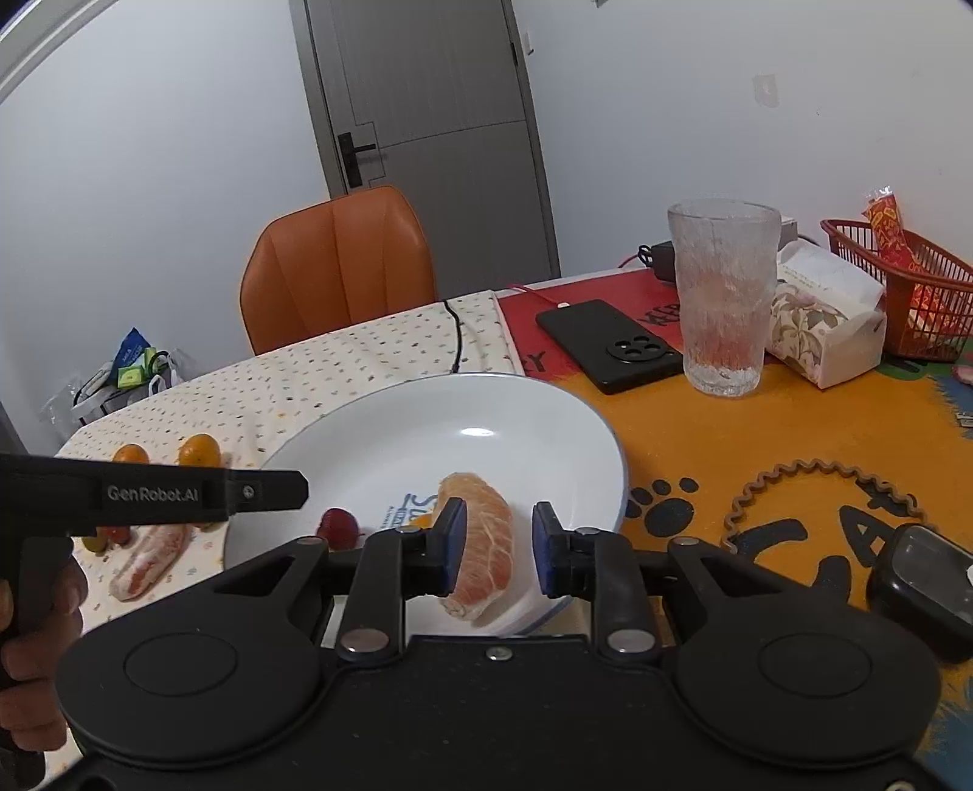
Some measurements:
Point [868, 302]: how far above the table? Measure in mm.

62

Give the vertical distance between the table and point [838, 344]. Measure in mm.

38

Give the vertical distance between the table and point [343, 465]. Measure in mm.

18

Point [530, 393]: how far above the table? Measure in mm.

38

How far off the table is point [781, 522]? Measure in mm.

0

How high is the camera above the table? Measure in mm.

179

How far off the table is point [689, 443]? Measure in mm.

0

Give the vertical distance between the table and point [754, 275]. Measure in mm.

90

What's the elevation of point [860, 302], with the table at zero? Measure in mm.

62

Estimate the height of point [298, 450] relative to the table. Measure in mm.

35

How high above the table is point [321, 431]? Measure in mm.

36

